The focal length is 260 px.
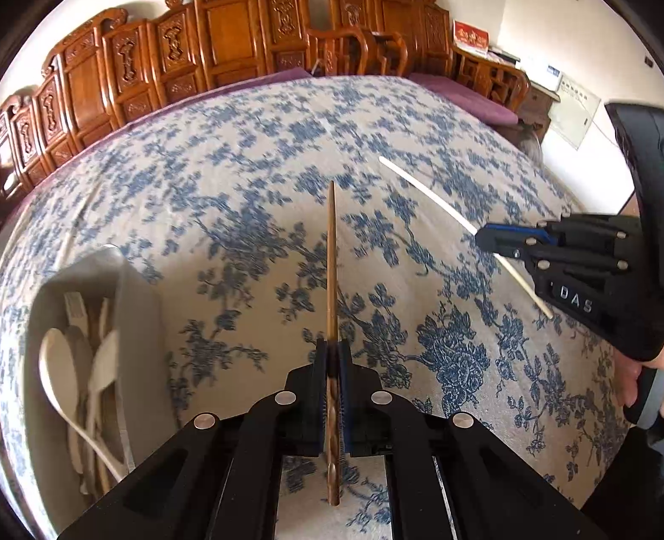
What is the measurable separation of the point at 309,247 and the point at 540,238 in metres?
0.16

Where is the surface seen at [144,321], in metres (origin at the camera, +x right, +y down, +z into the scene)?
(-0.115, 0.030, 0.128)

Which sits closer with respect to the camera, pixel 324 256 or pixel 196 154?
pixel 324 256

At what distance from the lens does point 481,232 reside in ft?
0.54

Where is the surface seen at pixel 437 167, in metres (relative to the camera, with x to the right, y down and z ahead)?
(0.122, -0.121, 0.270)

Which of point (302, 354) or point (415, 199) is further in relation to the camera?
point (415, 199)

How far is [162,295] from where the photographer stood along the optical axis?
6.66 inches

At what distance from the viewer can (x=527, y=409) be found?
0.406ft

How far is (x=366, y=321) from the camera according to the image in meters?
0.16

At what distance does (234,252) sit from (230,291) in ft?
0.12

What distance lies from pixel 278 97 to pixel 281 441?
50.6 cm

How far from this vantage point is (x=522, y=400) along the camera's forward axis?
12.8 cm

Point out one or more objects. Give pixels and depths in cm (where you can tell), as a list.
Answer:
- fork (74, 305)
- white spoon (57, 367)
- dark brown wooden chopstick (331, 265): 15.7 cm
- grey utensil holder (134, 333): 11.2 cm

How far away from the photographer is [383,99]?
1.329ft

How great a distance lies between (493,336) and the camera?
6.16 inches

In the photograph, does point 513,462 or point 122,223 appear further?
point 122,223

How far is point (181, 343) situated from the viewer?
0.15m

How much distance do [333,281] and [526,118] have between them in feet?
5.30
